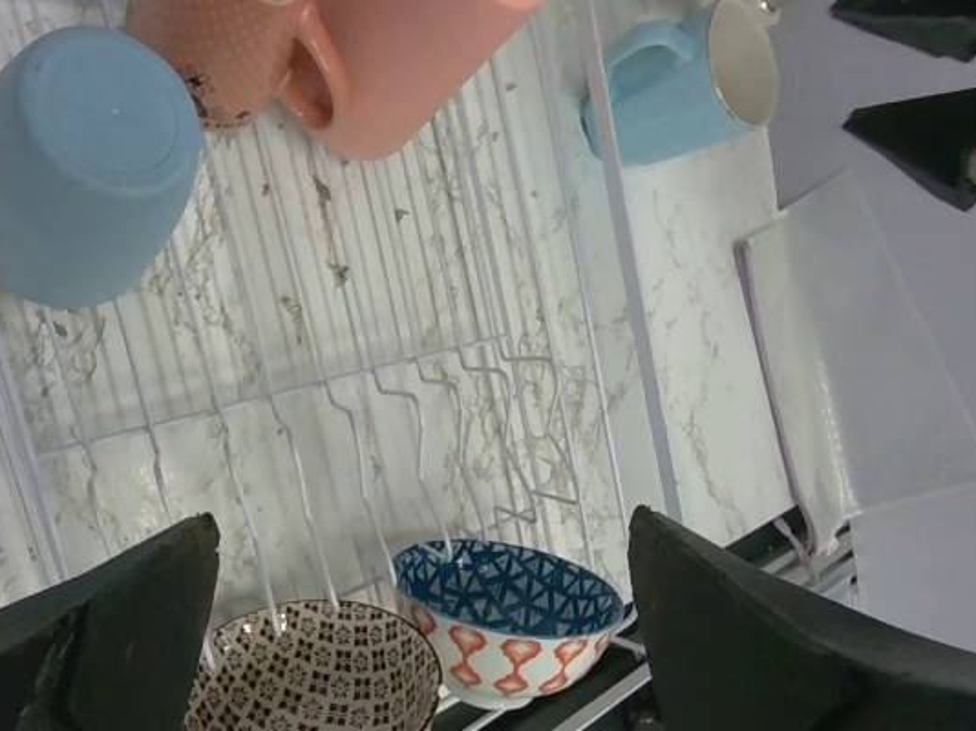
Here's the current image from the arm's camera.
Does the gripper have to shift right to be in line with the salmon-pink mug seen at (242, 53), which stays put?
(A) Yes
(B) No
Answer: B
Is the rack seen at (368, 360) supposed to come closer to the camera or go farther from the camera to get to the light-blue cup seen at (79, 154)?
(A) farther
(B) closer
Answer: B
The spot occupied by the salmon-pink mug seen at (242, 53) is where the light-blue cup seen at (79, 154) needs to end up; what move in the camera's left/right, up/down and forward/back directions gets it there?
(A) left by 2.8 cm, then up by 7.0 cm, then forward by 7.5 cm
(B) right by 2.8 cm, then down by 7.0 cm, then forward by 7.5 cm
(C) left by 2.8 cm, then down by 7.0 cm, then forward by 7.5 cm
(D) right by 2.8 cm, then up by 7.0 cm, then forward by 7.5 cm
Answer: D
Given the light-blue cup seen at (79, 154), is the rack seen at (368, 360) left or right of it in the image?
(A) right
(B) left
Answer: A
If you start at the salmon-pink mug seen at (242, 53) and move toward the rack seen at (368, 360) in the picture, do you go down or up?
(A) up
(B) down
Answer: B
